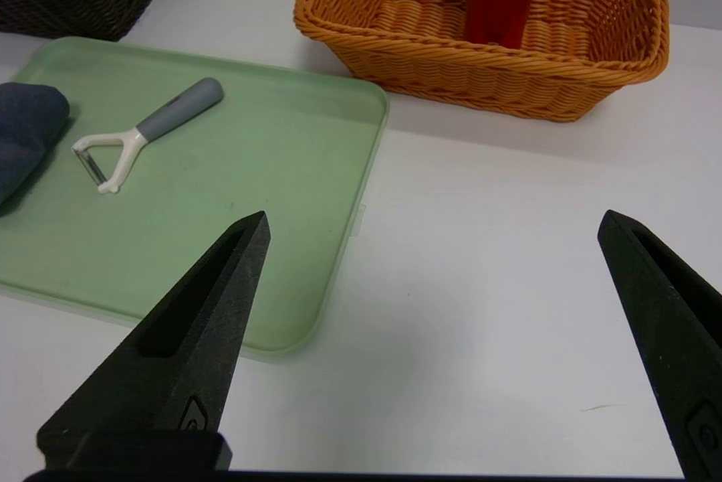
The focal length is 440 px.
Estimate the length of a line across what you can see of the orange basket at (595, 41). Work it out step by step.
Real size: about 25.9 cm
Opposite edges: (341, 60), (666, 60)
Apparent size = 666 - 341 = 325 px
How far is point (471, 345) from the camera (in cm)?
30.9
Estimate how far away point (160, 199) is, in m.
0.372
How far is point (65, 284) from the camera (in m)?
0.338
